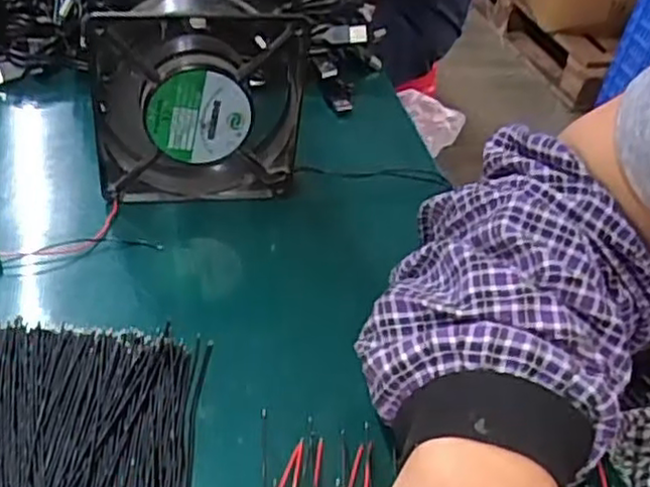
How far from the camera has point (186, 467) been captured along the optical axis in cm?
29.9

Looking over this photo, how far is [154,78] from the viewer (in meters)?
0.389

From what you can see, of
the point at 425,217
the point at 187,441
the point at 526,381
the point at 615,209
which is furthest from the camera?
the point at 425,217

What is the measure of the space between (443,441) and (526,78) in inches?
83.61

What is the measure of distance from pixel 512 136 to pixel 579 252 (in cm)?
8.9

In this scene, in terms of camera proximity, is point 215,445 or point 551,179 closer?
point 215,445

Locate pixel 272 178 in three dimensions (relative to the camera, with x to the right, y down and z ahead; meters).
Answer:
(-0.034, -0.040, 0.448)

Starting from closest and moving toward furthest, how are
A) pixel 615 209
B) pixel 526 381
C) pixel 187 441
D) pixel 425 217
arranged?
pixel 526 381 < pixel 187 441 < pixel 615 209 < pixel 425 217

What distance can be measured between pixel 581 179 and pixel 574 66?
1.816m

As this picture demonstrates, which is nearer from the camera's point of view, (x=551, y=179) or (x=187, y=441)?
(x=187, y=441)

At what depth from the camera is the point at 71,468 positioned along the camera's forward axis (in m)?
0.276

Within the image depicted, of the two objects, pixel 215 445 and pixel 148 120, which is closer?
pixel 215 445

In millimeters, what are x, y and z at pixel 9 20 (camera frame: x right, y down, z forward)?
(-240, -169, 526)

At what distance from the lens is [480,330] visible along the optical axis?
288mm

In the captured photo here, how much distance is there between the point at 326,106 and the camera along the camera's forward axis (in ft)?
1.779

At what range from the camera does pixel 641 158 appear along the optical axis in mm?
331

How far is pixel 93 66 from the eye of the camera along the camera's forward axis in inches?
14.73

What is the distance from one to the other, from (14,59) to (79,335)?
27.8 centimetres

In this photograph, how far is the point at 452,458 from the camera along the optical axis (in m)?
0.251

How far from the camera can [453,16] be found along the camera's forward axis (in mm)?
1143

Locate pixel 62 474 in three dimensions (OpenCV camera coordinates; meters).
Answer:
(-0.108, 0.095, 0.273)

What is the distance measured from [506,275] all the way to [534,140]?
0.311 ft

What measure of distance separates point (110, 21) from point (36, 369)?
0.181m
